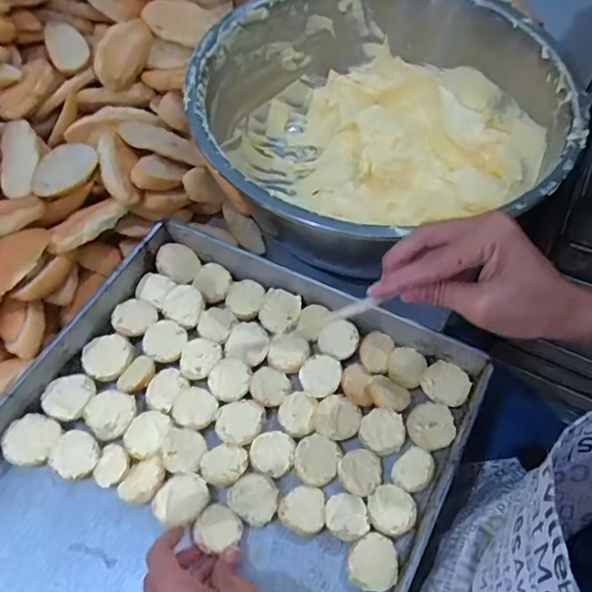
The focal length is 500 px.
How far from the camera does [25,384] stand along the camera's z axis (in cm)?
45.3

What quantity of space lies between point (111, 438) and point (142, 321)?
11.7cm

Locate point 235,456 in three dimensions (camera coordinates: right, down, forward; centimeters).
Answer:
(-5.2, 14.4, 44.0)

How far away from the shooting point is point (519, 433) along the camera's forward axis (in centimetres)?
46.7

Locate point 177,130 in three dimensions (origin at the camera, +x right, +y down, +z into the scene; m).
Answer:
(-0.126, -0.177, 0.582)

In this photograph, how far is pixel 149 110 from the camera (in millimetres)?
595

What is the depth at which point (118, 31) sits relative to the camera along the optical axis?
0.57 meters

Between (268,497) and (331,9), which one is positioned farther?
(331,9)

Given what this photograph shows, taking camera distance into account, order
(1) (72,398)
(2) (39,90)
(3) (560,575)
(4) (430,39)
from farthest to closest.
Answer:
(4) (430,39)
(2) (39,90)
(1) (72,398)
(3) (560,575)

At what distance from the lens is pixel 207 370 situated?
0.48 m

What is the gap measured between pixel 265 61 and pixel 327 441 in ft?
1.49

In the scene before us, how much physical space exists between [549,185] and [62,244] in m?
0.43

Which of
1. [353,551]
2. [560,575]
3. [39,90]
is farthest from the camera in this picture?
[39,90]

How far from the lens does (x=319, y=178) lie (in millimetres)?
612

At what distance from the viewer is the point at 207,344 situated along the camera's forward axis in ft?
1.63

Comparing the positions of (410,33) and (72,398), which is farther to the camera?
(410,33)

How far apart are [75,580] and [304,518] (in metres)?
0.19

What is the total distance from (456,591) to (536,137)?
0.46m

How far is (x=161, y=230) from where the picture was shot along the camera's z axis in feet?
1.75

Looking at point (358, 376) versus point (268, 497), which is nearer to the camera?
point (268, 497)

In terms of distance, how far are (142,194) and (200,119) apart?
0.10 meters

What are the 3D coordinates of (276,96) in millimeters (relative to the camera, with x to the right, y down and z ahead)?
(-21, -246, 659)

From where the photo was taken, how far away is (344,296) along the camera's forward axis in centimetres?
47.9
